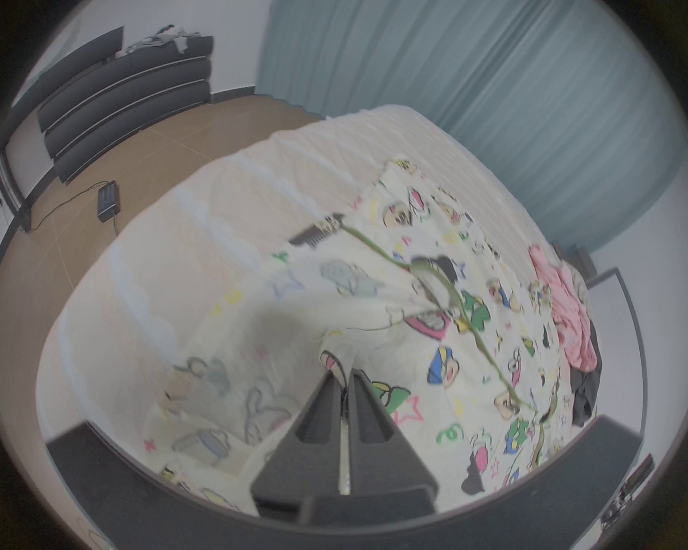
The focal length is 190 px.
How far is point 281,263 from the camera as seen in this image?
12.6 centimetres

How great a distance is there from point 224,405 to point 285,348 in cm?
4.7

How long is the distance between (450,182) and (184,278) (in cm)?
45.3

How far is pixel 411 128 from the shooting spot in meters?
0.461

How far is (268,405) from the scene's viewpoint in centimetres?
8.4

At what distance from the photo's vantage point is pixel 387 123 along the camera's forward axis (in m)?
0.390

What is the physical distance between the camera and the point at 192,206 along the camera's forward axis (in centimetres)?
12.1

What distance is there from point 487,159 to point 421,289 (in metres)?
1.427

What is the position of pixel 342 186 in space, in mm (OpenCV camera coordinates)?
(0, -97, 193)

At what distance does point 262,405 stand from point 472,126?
1.526 m

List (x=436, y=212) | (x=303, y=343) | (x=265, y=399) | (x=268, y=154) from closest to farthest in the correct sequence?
(x=265, y=399), (x=303, y=343), (x=268, y=154), (x=436, y=212)

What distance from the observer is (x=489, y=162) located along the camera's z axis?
3.046 feet

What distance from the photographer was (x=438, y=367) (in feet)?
0.372

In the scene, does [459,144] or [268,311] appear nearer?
[268,311]

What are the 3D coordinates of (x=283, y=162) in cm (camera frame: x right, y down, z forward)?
(-6.6, -12.5, 18.1)

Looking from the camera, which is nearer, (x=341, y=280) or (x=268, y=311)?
(x=268, y=311)

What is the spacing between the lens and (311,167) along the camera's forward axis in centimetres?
19.2

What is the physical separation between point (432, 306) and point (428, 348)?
0.161 feet

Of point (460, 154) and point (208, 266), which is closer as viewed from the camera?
point (208, 266)

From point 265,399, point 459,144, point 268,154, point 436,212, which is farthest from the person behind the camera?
point 459,144

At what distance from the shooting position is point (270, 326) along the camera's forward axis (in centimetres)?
10.5

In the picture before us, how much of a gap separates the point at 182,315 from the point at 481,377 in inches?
9.58

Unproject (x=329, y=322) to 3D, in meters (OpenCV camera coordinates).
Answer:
(-0.009, 0.030, 0.115)
